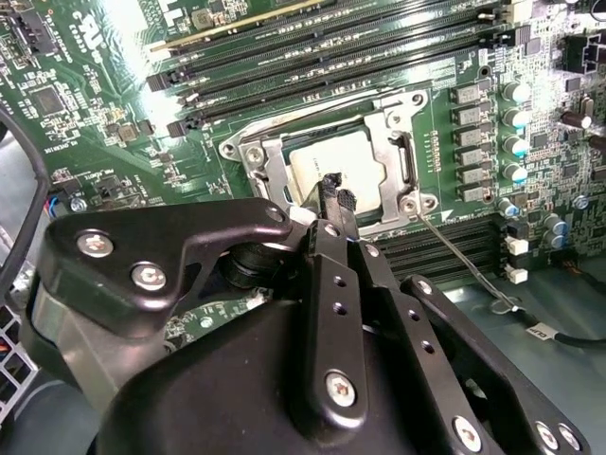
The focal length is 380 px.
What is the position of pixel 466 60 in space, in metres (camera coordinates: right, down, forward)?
(0.075, -0.075, 0.169)

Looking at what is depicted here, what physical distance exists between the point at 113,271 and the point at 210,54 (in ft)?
0.415

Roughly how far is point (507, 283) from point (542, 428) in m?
0.165

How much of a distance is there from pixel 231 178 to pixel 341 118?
63 mm

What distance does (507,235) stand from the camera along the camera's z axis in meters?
0.201

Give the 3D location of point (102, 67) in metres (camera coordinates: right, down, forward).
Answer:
(-0.090, -0.071, 0.167)

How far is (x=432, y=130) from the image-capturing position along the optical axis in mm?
184

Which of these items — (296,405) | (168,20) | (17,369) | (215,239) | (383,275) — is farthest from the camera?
(17,369)

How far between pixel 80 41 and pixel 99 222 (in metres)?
0.129

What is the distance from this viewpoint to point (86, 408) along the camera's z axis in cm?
22.5

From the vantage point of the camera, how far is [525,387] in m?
0.089

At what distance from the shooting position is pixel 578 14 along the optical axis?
16.1 centimetres

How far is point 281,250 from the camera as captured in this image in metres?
0.110

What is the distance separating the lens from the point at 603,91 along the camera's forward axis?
176 millimetres

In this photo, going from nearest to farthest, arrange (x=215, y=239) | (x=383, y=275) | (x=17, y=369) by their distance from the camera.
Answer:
(x=215, y=239) < (x=383, y=275) < (x=17, y=369)

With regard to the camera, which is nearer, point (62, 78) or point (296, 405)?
point (296, 405)

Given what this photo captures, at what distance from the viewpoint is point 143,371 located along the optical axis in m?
0.061

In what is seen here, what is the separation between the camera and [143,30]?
0.525 feet

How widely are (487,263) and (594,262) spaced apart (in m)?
0.066

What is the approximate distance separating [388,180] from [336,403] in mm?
141

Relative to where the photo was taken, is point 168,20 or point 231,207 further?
point 168,20

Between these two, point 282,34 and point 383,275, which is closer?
point 383,275

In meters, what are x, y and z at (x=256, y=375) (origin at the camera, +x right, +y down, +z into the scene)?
(-0.008, 0.027, 0.067)
